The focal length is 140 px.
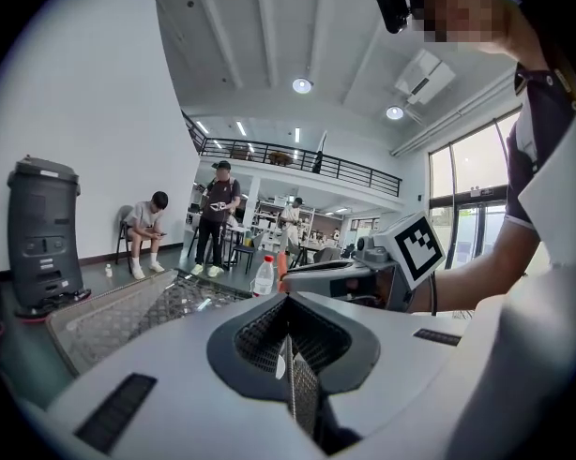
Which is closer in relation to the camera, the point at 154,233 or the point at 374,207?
the point at 154,233

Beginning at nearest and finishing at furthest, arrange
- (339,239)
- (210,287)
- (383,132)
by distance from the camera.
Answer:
1. (210,287)
2. (383,132)
3. (339,239)

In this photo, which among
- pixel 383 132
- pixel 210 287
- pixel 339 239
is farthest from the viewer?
pixel 339 239

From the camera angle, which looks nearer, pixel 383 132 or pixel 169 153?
pixel 169 153

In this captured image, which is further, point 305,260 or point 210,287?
point 305,260

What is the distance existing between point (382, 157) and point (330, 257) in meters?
4.728

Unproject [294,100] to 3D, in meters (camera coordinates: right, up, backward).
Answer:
(0.235, 4.445, -3.800)

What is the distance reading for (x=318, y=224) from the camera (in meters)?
6.603

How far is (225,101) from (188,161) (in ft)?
12.817

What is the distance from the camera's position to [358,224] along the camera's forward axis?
21.159 ft

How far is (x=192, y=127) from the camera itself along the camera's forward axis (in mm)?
3314

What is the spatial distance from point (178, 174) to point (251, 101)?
4093 mm

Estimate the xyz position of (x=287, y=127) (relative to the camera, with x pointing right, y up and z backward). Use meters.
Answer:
(-0.001, 4.221, -5.042)

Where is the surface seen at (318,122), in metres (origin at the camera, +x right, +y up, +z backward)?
(1.042, 3.611, -3.978)

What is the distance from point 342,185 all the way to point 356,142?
2.014 metres

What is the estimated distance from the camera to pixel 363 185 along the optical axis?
165.13 inches

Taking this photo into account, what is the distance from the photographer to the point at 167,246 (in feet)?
6.925

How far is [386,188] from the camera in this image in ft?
13.539

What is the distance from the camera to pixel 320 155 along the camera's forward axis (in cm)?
413.4

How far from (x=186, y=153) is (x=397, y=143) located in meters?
6.382

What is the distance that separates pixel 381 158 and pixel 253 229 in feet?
16.512

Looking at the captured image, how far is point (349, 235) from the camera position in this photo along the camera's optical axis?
6565 mm

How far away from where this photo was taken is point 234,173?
412.0cm
